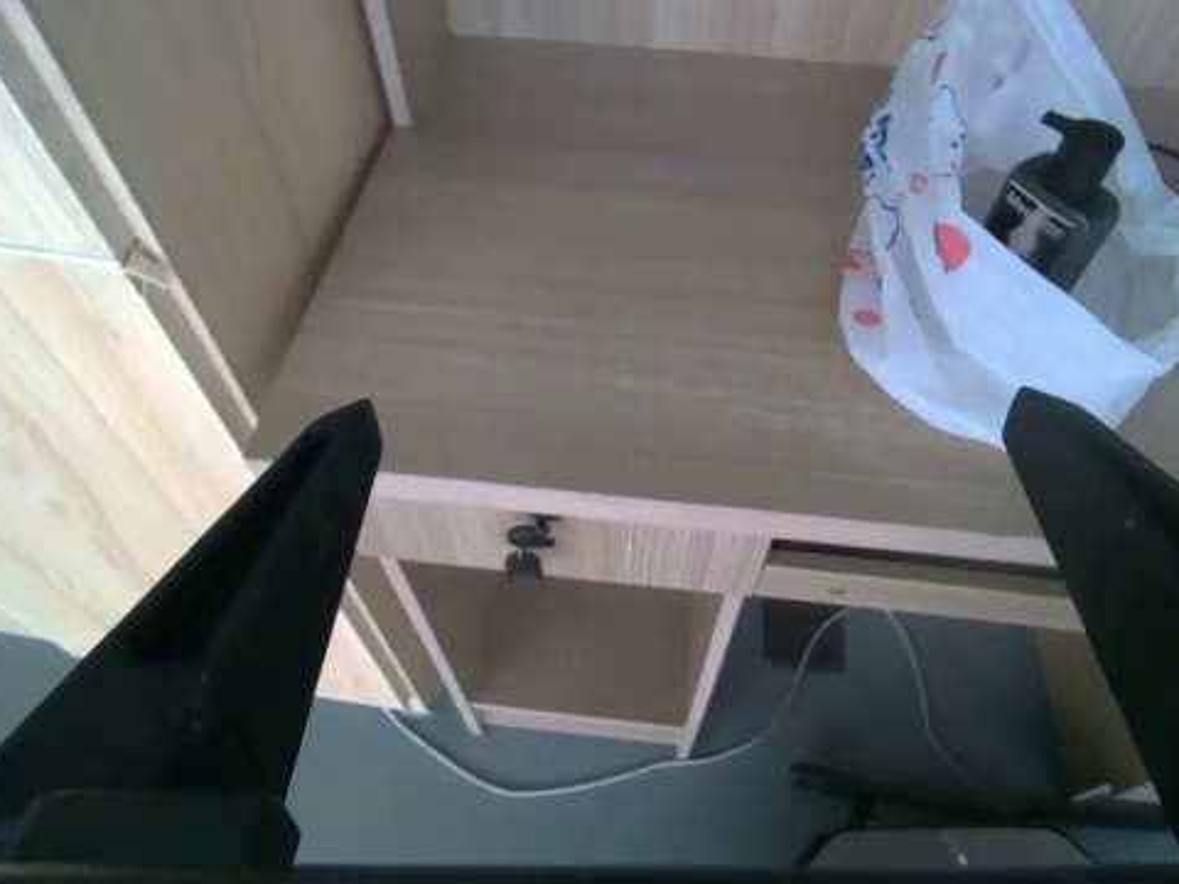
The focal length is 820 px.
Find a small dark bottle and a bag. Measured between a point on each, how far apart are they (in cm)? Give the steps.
Small dark bottle: pixel (1052, 217), depth: about 46.7 cm
Bag: pixel (966, 330), depth: about 44.8 cm
Offset in the image plane: about 9.0 cm
Depth offset = 46.7 - 44.8 = 1.9 cm
Straight-line distance = sqrt(offset in the image plane^2 + depth offset^2) = sqrt(9.0^2 + 1.9^2) = 9.2 cm
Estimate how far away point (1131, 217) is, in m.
0.53
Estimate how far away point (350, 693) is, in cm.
99.1
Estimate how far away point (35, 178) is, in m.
0.36
